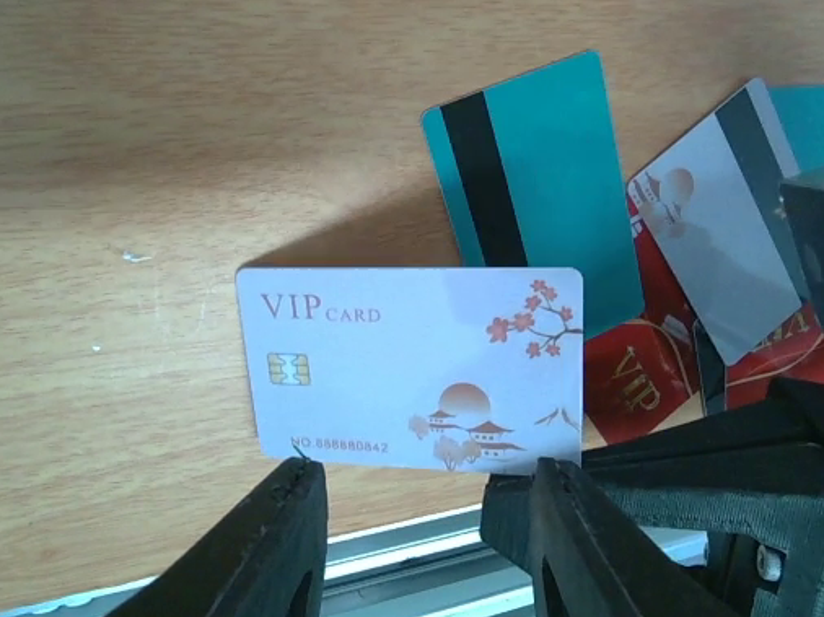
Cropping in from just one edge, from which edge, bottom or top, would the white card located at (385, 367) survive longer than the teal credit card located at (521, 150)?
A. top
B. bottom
A.
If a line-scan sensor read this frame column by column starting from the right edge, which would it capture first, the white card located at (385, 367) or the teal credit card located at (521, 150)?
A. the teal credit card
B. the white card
A.
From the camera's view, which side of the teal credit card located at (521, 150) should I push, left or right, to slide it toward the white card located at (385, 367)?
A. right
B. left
A.
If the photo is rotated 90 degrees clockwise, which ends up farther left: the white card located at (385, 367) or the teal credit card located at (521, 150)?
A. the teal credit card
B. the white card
B.
